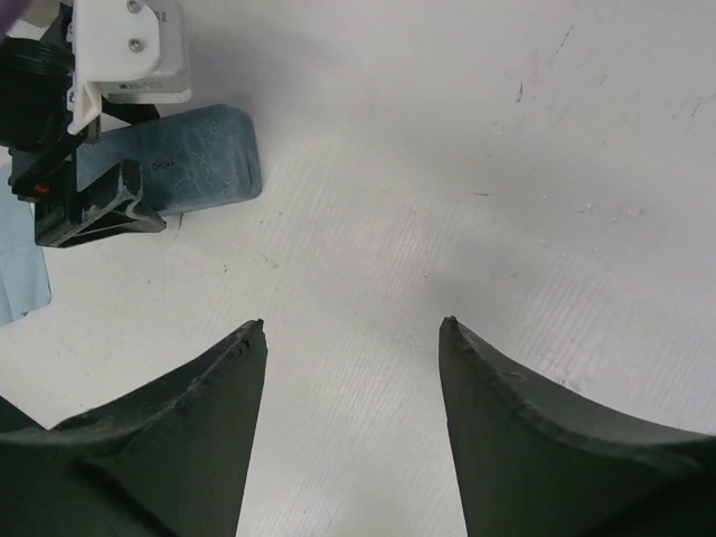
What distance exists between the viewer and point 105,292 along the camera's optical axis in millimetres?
400

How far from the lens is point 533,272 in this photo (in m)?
0.312

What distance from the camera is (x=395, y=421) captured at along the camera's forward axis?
0.340 meters

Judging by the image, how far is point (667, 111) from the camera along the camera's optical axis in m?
0.288

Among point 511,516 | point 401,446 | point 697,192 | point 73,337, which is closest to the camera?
point 511,516

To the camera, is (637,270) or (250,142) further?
(250,142)

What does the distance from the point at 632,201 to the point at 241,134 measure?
0.258m

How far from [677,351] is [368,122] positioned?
24.6cm

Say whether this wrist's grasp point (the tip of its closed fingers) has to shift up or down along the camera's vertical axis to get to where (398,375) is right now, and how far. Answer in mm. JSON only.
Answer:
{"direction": "down", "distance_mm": 57}

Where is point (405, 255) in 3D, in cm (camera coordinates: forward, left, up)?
(33.3, -3.1, 1.0)

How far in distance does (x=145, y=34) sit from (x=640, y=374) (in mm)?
331

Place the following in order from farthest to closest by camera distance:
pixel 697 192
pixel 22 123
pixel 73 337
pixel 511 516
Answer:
1. pixel 73 337
2. pixel 697 192
3. pixel 22 123
4. pixel 511 516

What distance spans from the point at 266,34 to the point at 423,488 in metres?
0.347

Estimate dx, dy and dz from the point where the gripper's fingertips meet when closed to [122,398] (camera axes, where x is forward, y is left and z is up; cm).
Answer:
(-6.5, 3.6, -0.6)

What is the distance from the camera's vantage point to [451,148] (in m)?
0.322

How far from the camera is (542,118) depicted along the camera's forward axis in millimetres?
307

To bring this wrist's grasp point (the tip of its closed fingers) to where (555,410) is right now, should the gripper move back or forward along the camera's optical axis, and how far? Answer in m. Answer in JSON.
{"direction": "back", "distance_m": 0.071}

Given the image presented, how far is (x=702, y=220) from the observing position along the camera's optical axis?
0.286 meters

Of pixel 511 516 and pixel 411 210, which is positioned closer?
pixel 511 516

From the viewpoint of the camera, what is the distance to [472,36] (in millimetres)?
315

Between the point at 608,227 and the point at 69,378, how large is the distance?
441 mm

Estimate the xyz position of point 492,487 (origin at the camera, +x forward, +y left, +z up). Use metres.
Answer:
(0.090, -0.025, -0.041)

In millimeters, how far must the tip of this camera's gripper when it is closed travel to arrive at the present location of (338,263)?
197

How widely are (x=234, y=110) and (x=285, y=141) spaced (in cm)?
4.4

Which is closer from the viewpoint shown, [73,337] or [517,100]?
[517,100]

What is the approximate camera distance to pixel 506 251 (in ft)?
1.034

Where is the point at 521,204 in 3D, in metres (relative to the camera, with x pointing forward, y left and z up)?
(0.312, -0.104, 0.042)
